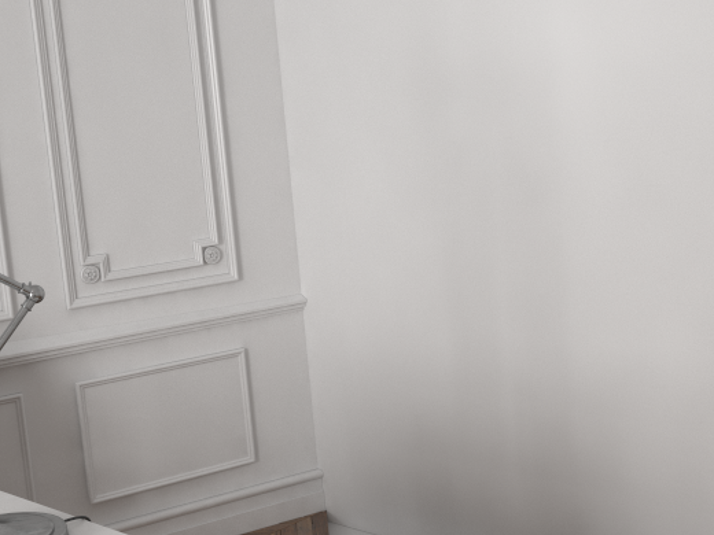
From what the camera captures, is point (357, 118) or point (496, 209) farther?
point (357, 118)

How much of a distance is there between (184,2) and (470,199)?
1181mm

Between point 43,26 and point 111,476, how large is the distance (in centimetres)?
147

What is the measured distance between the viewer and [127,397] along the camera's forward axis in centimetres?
405

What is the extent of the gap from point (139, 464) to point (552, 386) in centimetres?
143

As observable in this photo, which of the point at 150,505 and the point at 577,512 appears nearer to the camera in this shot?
the point at 577,512

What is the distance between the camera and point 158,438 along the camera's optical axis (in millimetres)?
4119

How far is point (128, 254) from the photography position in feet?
13.2

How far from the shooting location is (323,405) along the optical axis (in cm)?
436

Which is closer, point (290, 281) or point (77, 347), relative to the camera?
point (77, 347)

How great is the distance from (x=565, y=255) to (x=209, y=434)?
4.78ft

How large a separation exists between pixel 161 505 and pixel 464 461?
1.05 meters

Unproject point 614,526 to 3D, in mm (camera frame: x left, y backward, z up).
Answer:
(-751, -3523, -754)

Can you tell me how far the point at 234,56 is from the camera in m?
4.13

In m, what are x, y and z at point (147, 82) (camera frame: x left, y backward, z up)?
(0.68, -3.99, 0.60)

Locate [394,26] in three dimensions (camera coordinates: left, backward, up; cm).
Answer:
(-12, -380, 76)

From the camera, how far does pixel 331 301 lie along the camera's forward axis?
13.9 feet

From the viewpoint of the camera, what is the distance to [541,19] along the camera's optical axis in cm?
340

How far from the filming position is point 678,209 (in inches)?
125

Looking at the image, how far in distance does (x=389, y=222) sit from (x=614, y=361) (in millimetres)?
925

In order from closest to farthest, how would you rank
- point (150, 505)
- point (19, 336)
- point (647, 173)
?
point (647, 173), point (19, 336), point (150, 505)

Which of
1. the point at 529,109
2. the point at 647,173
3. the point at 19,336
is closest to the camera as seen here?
the point at 647,173

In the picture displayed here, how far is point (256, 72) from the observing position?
4.17 metres
